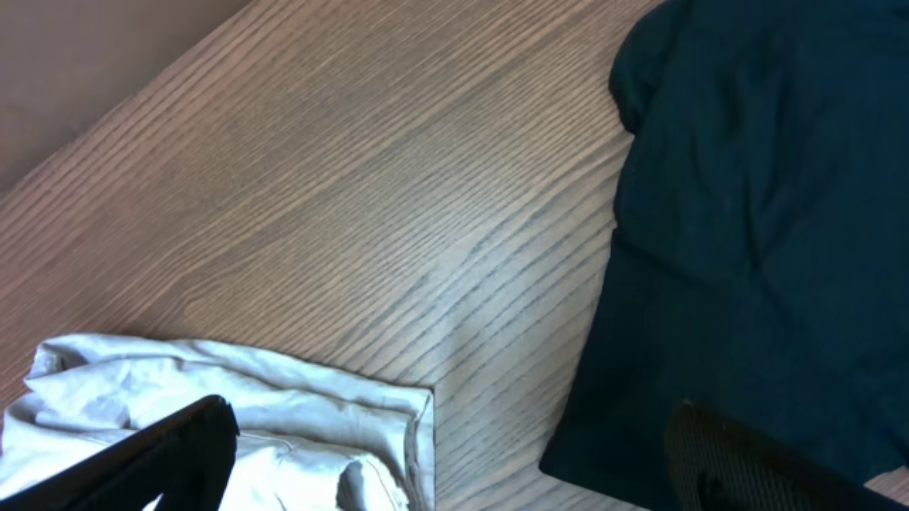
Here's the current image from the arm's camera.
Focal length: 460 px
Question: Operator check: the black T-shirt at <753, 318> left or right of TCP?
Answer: Right for the black T-shirt at <753, 318>.

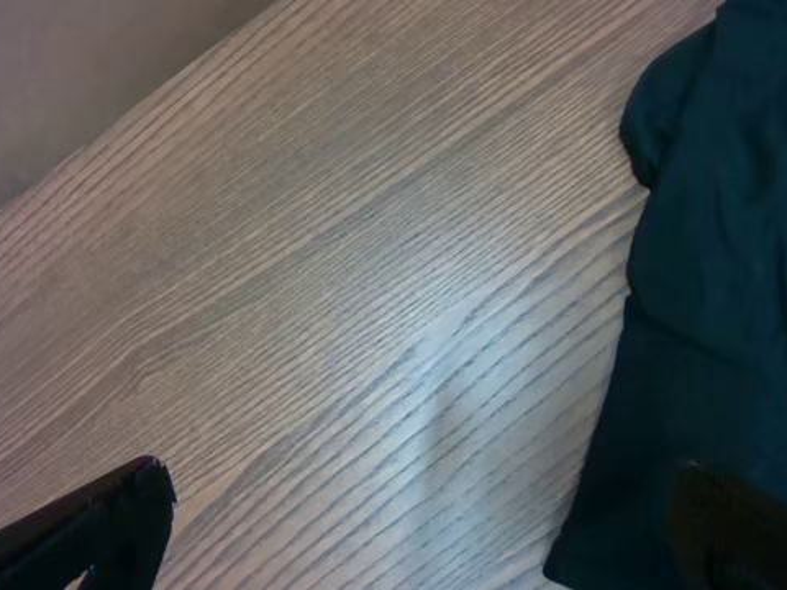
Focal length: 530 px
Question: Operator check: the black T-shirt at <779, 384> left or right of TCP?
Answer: Right for the black T-shirt at <779, 384>.

